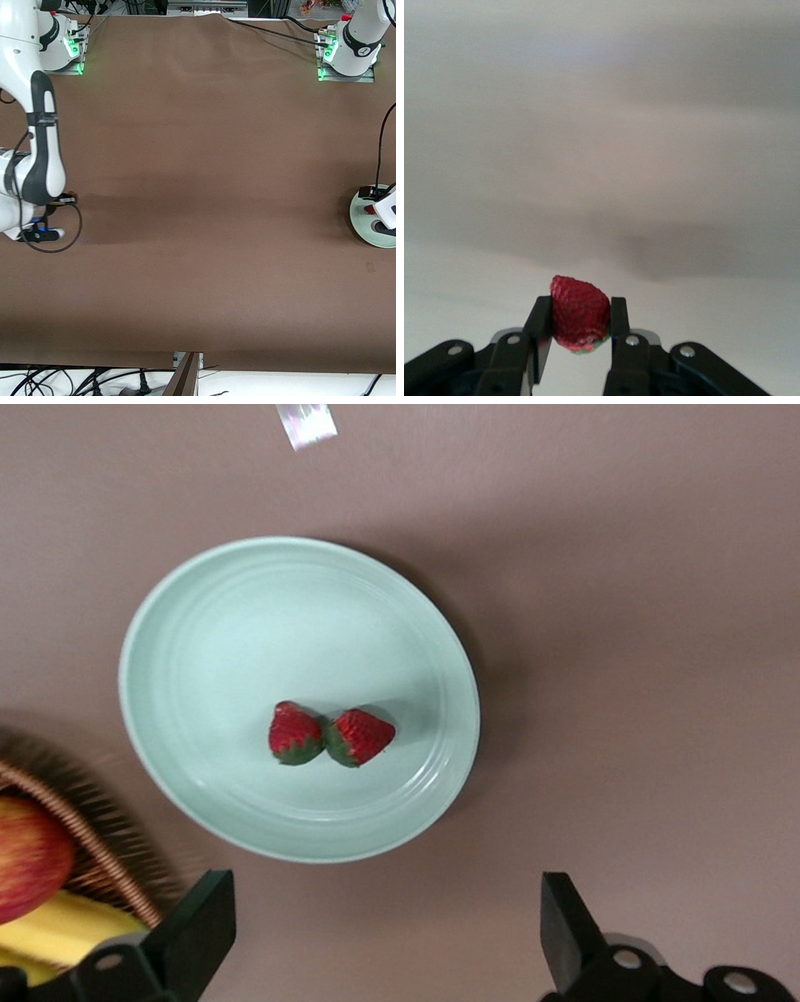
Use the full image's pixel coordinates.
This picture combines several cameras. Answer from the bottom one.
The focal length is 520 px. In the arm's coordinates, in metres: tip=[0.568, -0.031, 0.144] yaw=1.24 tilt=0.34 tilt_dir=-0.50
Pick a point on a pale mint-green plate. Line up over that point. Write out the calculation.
Pale mint-green plate: pixel (205, 629)
Spot straight below the gripper: (418, 689)
Gap right in the image ≈ -0.118 m
Gap up in the image ≈ 0.037 m
Image right, in the arm's axes = (cos(yaw), sin(yaw)) = (cos(1.24), sin(1.24)) = (0.325, 0.946)
Image up, in the arm's axes = (-sin(yaw), cos(yaw)) = (-0.946, 0.325)
Move = gap right · image right + gap up · image up = -0.118 · (0.325, 0.946) + 0.037 · (-0.946, 0.325) = (-0.073, -0.100) m
Target = tip + move = (0.568, -0.031) + (-0.073, -0.100) = (0.495, -0.131) m
Length of the move = √((-0.073)² + (-0.100)²) = 0.124 m
Lined up before moving (within 0.02 m)? 0.124 ≥ 0.02, so no
